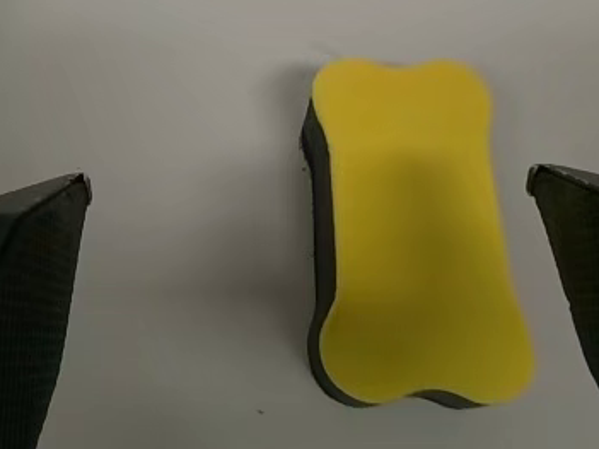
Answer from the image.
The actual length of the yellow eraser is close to 0.07 meters.
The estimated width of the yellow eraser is 0.04 meters.
